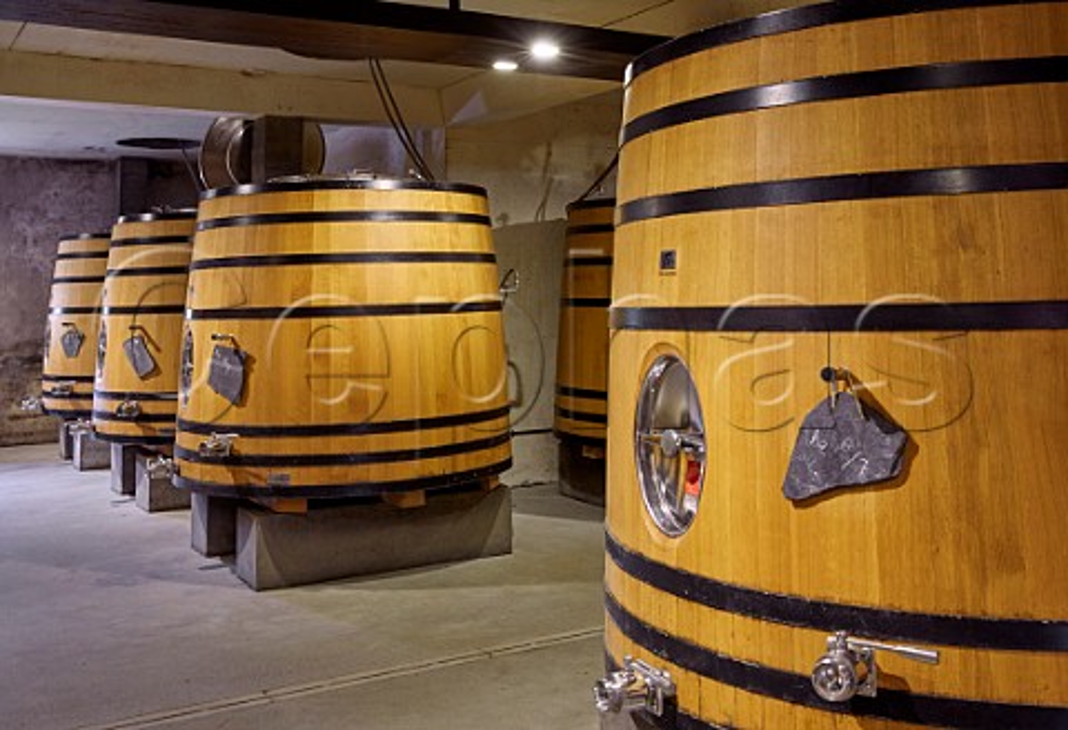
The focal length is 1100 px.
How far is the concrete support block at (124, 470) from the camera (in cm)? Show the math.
Edges: (125, 444), (120, 495)
Real span ≈ 35.6 cm
Span in the image = √((125 - 120)² + (495 - 444)²) = 51 px
Distance = focal length × real span / span in the image = 1100 × 35.6 / 51 = 767.8 cm
